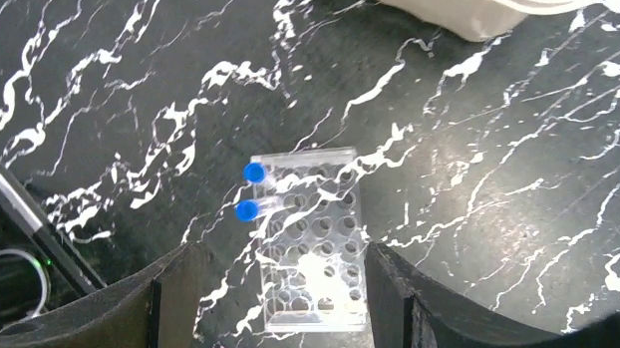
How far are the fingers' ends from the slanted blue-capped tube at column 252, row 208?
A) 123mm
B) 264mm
A)
